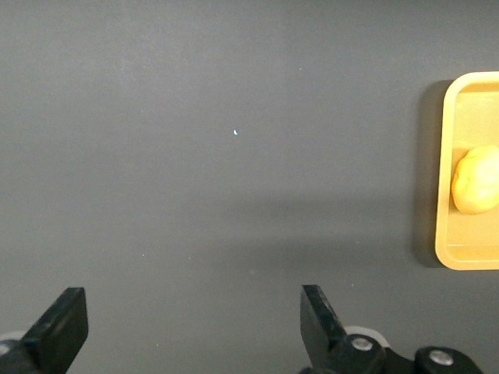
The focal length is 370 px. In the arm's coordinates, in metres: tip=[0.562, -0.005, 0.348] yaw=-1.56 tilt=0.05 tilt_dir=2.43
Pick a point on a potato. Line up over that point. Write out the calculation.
Potato: at (483, 180)
Going straight down, the gripper lands at: (218, 185)
Error right in the picture ≈ 0.331 m
Error up in the picture ≈ 0.010 m
Picture right, in the arm's axes = (cos(yaw), sin(yaw)) = (cos(-1.56), sin(-1.56)) = (0.011, -1.000)
Picture up, in the arm's axes = (-sin(yaw), cos(yaw)) = (1.000, 0.011)
Move = error right × picture right + error up × picture up = 0.331 × (0.011, -1.000) + 0.010 × (1.000, 0.011) = (0.014, -0.331) m
Goal = tip + move = (0.562, -0.005) + (0.014, -0.331) = (0.576, -0.336) m
Distance to move = √(0.014² + (-0.331)²) = 0.331 m
Already lined up (within 0.02 m)? 0.331 ≥ 0.02, so no
